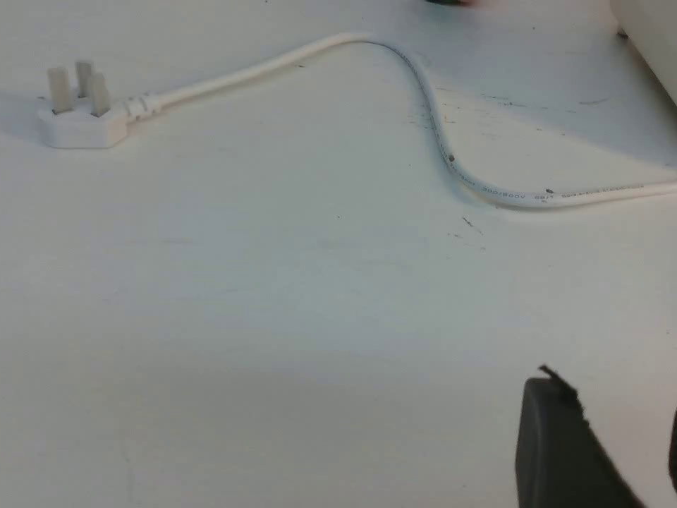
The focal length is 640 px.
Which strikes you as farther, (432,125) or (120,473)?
(432,125)

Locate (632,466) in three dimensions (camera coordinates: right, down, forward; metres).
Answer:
(0.105, 0.076, 0.222)

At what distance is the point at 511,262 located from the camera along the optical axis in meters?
0.286

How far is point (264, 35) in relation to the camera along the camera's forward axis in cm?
38.1

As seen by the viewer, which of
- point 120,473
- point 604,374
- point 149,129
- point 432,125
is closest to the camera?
point 120,473

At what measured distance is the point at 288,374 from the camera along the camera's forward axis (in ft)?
0.717

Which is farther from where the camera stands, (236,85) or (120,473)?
(236,85)

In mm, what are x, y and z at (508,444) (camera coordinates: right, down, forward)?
(59, 66, 217)

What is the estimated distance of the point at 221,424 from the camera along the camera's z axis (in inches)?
7.89

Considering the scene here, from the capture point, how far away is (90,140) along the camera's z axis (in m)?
0.283

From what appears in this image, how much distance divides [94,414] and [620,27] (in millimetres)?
512

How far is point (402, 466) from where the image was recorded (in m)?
0.203

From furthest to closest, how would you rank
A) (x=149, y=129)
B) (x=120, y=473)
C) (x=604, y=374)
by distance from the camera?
(x=149, y=129) → (x=604, y=374) → (x=120, y=473)

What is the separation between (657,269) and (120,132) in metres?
0.262

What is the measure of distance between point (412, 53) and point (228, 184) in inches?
7.23

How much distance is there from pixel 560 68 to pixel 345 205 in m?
0.246

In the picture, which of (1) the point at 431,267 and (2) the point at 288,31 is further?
(2) the point at 288,31

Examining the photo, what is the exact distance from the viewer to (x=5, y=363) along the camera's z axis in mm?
201

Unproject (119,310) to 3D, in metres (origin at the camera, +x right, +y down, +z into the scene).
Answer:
(-0.075, 0.019, 0.223)

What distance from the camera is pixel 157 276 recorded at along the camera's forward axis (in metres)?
0.237

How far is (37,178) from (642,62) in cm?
43.6

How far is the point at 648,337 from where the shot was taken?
27.1 cm

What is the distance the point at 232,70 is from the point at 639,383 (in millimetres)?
253
